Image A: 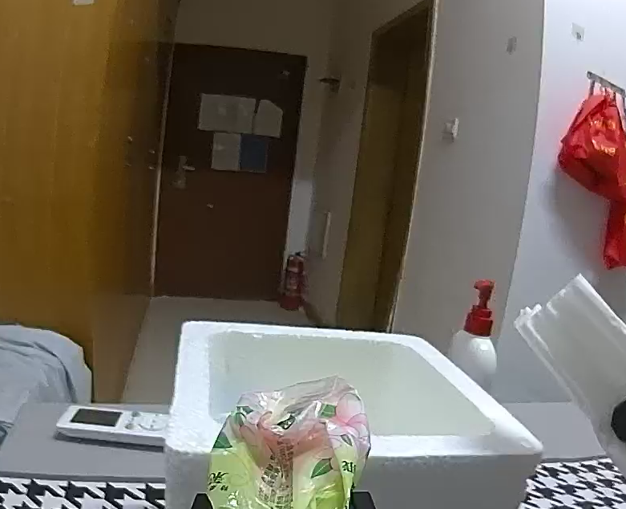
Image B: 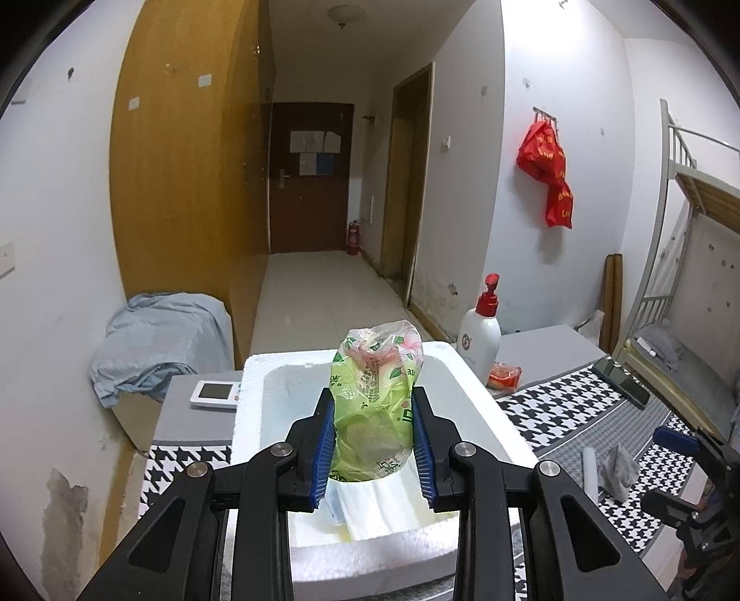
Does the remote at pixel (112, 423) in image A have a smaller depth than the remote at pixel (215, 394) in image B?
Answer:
No.
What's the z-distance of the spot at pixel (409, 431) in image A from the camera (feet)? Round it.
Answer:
Approximately 1 foot.
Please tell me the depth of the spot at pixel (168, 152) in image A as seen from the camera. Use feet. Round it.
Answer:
Approximately 12 feet.
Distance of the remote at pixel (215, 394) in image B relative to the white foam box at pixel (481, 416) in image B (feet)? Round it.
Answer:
Approximately 1 foot.
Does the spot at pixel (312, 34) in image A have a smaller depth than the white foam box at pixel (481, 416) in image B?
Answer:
No.
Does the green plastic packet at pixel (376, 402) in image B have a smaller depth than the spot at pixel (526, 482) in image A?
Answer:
Yes.
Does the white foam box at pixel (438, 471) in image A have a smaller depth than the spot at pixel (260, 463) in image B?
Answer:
No.
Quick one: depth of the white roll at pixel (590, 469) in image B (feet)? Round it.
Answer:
Approximately 1 foot.
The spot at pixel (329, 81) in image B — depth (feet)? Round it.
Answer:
Approximately 9 feet.
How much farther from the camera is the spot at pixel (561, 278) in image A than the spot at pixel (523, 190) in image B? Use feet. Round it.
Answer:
1 foot.
